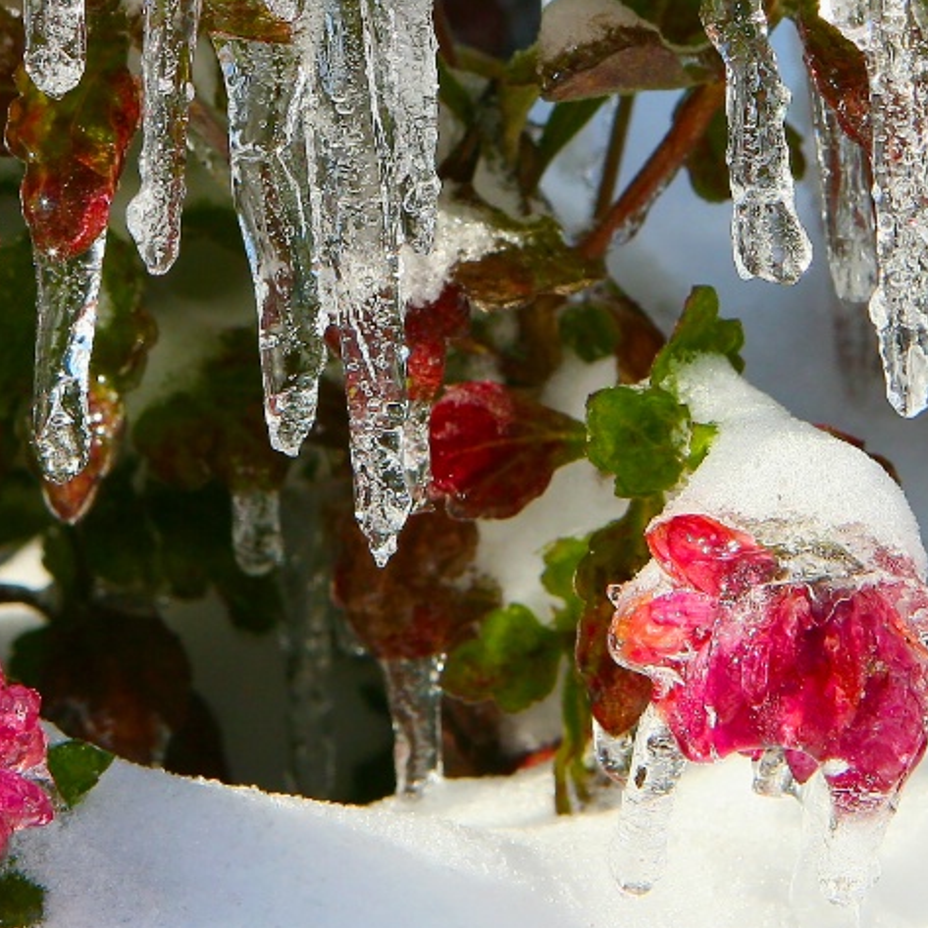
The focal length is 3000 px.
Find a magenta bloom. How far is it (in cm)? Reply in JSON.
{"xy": [791, 654], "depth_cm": 42.3}
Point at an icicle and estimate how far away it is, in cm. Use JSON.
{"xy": [358, 244], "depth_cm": 44.4}
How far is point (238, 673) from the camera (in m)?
0.624
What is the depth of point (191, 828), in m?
0.465
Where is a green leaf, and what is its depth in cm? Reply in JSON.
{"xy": [642, 438], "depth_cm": 46.7}
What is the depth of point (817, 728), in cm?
42.3
